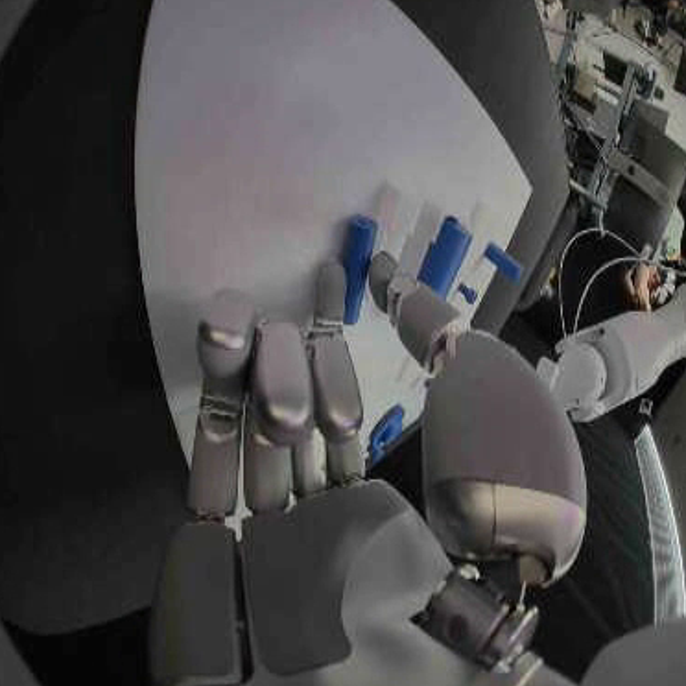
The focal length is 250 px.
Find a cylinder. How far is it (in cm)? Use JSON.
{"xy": [441, 253], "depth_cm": 15.7}
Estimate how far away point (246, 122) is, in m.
0.069
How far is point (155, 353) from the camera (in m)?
0.091
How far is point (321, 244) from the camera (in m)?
0.119
